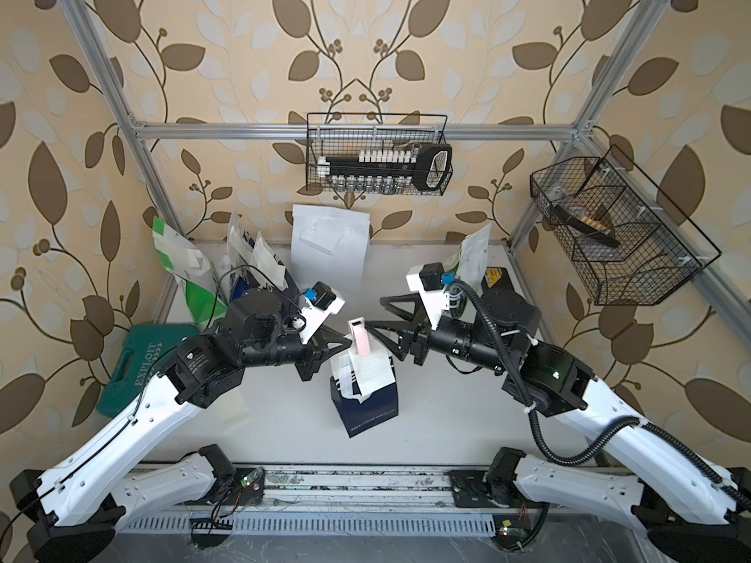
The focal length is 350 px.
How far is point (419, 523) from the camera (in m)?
0.714
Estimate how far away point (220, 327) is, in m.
0.479
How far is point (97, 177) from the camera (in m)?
0.841
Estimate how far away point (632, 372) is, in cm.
79.1
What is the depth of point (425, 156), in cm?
83.4
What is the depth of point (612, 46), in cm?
79.0
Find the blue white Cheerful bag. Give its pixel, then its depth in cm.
(240, 249), 91.7 cm
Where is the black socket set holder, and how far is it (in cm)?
(425, 166), 84.8 cm
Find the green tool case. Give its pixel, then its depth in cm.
(146, 345), 92.4 cm
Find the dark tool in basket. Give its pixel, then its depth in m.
(580, 217), 0.762 m
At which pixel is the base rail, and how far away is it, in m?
(297, 499), 0.740 m
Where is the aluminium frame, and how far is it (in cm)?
(586, 134), 89.8 cm
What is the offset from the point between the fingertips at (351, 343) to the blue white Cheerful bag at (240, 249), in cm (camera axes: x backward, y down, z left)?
-31.3, -18.8, 27.0
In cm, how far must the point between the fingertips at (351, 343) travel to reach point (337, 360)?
4.0
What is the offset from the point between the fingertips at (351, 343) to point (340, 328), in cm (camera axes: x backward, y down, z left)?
2.0, -2.9, 2.0
